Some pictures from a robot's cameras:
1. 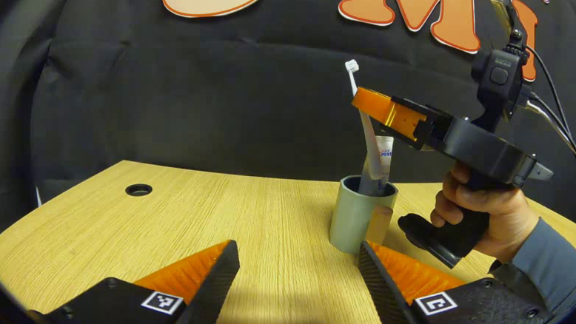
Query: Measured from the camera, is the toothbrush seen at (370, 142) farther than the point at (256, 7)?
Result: No.
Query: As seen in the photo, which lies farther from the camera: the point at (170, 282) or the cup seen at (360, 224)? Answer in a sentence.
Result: That would be the cup seen at (360, 224).
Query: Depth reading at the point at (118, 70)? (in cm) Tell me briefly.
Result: About 43.9 cm.
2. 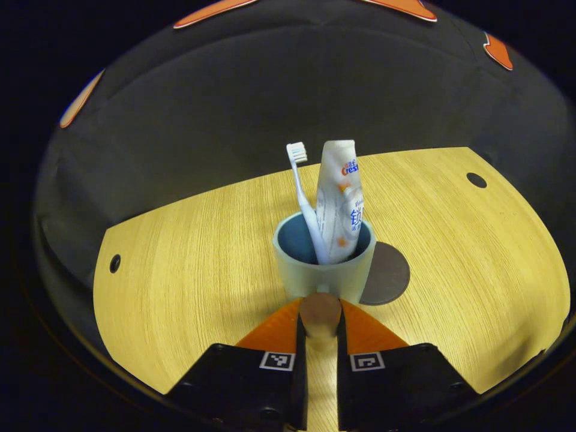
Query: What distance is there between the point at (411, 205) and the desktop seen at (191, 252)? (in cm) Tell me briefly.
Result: 40.3 cm or so.
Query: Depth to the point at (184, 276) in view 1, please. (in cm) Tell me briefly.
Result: About 10.1 cm from the camera.
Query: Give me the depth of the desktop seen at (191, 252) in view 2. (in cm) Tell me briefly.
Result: Roughly 31.0 cm.
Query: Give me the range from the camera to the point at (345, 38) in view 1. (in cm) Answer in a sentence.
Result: It's roughly 40.7 cm from the lens.
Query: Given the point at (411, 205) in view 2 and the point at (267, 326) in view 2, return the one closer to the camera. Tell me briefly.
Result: Closer: the point at (267, 326) in view 2
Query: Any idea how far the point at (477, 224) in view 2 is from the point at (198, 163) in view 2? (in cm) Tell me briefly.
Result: Approximately 53.9 cm.
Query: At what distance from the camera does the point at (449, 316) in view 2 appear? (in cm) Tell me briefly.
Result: Maybe 15.7 cm.
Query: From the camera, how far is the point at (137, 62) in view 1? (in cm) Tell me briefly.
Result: 43.5 cm, roughly.
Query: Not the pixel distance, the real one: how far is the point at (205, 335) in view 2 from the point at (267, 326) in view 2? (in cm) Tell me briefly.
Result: Estimated: 20.9 cm.
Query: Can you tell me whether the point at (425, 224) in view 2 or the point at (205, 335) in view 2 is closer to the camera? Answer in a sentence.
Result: It's the point at (205, 335) in view 2.
